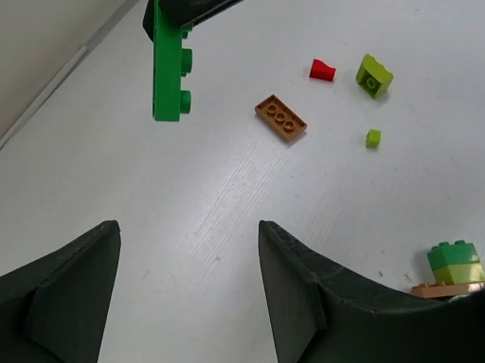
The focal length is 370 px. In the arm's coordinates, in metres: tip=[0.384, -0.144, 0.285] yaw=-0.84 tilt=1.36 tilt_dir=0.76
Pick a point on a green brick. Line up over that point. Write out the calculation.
Green brick: at (445, 254)
Spot straight below the gripper: (227, 318)
Offset right in the picture ~ 0.221 m
Offset up in the picture ~ 0.052 m
Picture right, in the arm's axes = (cos(yaw), sin(yaw)) = (cos(-0.84), sin(-0.84)) = (0.667, -0.745)
Picture up, in the arm's axes = (-sin(yaw), cos(yaw)) = (0.745, 0.667)
Move = offset right * picture right + offset up * picture up = 0.221 * (0.667, -0.745) + 0.052 * (0.745, 0.667) = (0.186, -0.130) m
New position = tip + move = (0.384, -0.144) + (0.186, -0.130) = (0.570, -0.274) m
Distance to move = sqrt(0.186**2 + (-0.130)**2) = 0.227 m
Lined up already (within 0.02 m)? 0.227 >= 0.02, so no
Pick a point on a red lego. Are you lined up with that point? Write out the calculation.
Red lego: at (321, 70)
Spot straight below the gripper: (227, 318)
Offset right in the picture ~ 0.138 m
Offset up in the picture ~ 0.307 m
Picture right, in the arm's axes = (cos(yaw), sin(yaw)) = (cos(-0.84), sin(-0.84)) = (0.667, -0.745)
Picture up, in the arm's axes = (-sin(yaw), cos(yaw)) = (0.745, 0.667)
Move = offset right * picture right + offset up * picture up = 0.138 * (0.667, -0.745) + 0.307 * (0.745, 0.667) = (0.321, 0.102) m
New position = tip + move = (0.384, -0.144) + (0.321, 0.102) = (0.705, -0.042) m
Distance to move = sqrt(0.321**2 + 0.102**2) = 0.337 m
Lined up (within 0.02 m)? 0.337 >= 0.02, so no
